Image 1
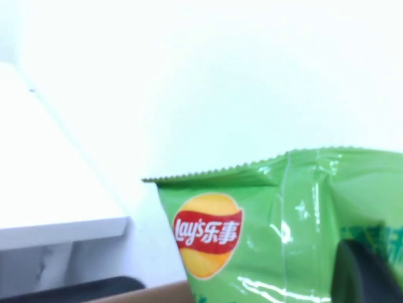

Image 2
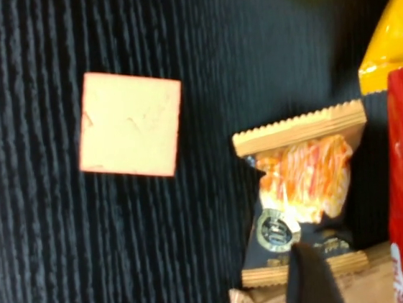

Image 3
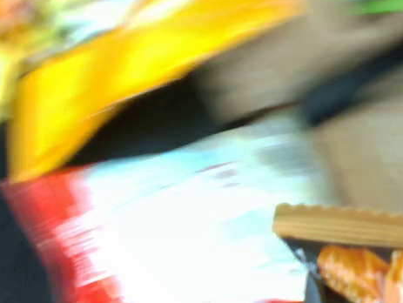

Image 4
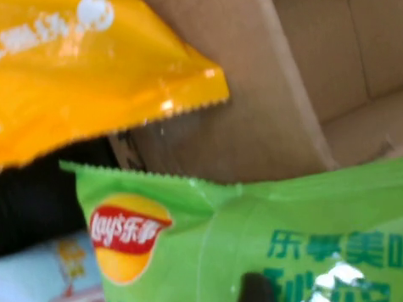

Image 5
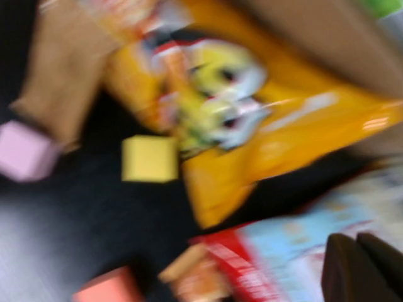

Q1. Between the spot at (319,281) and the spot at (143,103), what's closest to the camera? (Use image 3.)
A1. spot at (319,281)

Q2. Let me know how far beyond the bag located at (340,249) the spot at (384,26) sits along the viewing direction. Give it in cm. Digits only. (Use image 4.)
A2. 22.5

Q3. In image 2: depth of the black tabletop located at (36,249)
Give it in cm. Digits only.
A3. 18.6

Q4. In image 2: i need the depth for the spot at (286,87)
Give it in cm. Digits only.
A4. 20.4

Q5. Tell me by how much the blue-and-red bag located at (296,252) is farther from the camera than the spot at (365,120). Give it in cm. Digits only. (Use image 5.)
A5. 4.1

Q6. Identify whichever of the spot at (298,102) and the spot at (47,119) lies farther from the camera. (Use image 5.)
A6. spot at (47,119)

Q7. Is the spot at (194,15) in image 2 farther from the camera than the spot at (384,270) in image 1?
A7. Yes.

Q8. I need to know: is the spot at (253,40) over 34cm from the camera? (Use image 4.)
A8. No.

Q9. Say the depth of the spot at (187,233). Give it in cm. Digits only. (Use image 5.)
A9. 32.0

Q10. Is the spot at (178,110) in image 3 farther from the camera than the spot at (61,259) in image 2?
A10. Yes.

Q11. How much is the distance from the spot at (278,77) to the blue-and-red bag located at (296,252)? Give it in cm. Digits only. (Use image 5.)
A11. 12.1

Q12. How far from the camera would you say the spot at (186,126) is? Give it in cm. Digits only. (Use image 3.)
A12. 36.6

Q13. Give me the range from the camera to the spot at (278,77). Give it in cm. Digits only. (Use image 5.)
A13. 24.5

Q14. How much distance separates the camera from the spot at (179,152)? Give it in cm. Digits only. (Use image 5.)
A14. 31.4

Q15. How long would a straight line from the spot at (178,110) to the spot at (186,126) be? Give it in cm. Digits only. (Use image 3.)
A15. 1.3

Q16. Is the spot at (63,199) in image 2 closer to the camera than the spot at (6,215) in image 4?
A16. Yes.

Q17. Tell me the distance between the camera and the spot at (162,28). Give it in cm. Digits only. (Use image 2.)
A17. 19.1

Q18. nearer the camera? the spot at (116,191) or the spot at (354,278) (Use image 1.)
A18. spot at (354,278)

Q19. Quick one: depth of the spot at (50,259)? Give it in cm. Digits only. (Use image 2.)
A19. 18.8

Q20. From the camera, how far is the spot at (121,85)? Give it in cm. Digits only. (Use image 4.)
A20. 17.9

